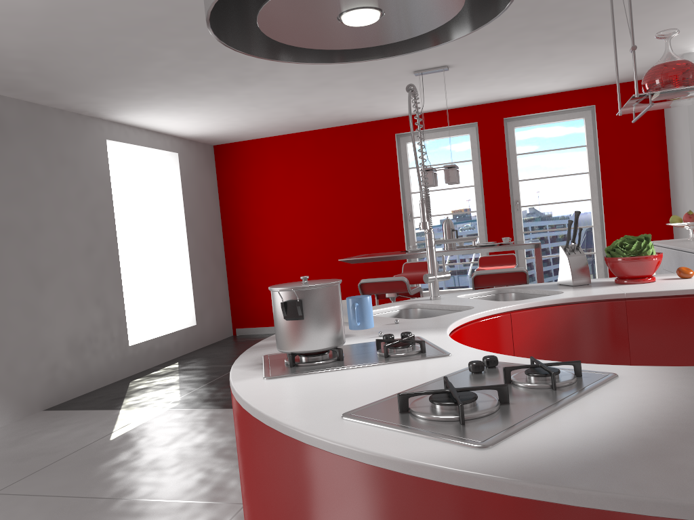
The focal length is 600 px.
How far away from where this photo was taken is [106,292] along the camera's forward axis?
5.86 meters

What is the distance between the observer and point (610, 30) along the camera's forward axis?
4706 mm

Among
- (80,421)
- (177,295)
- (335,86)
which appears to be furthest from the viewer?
(177,295)

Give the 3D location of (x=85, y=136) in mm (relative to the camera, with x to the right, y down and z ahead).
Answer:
(-2503, -1182, 5743)

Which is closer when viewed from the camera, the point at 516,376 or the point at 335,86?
the point at 516,376

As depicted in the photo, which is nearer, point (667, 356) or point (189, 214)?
point (667, 356)

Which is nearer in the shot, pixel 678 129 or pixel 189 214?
pixel 678 129

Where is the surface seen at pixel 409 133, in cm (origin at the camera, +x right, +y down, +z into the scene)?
(78, -158, 750)

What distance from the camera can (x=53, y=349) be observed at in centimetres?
515

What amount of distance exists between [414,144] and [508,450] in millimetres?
1779

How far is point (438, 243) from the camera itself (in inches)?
103

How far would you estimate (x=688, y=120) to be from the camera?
5671mm

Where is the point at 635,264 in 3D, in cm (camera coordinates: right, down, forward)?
(119, 2, 247)

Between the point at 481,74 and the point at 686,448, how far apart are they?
17.7ft

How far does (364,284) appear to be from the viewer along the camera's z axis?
15.2 feet

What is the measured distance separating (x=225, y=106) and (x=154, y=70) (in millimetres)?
1423

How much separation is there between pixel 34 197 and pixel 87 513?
3.16 m

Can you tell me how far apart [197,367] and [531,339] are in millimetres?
4570

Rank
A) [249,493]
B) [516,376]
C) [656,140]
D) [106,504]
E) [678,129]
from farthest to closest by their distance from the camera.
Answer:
[656,140] → [678,129] → [106,504] → [249,493] → [516,376]

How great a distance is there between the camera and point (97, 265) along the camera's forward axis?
577cm

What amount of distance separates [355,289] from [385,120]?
2149 mm

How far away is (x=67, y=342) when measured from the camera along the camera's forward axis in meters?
5.31

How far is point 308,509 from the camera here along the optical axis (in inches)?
39.4
